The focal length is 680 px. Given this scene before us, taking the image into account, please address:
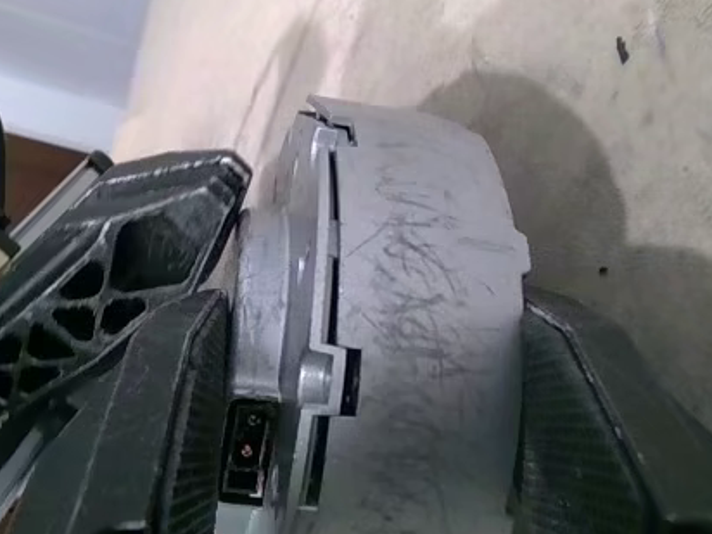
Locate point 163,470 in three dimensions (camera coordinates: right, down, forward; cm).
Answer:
(-1.8, 1.9, 6.3)

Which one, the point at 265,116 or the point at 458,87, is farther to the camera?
the point at 265,116

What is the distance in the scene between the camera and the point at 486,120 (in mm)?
138

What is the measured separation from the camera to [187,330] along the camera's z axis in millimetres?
81

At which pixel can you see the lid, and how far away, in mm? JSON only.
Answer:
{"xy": [419, 279], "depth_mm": 87}

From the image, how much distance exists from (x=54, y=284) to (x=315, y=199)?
0.060 meters

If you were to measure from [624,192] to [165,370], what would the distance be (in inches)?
2.81

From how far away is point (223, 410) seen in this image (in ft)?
0.285

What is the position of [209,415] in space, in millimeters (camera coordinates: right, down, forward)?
(-17, 17, 78)

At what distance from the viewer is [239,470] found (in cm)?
9.2

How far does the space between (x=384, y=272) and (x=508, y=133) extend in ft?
0.188

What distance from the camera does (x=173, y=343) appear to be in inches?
3.11

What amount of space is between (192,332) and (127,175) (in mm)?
58

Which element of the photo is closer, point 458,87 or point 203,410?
point 203,410

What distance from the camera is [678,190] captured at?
9.6cm

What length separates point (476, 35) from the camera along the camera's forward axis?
14.7cm

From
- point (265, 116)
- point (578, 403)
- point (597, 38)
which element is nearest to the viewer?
point (578, 403)

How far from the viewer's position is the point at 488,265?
8.9cm
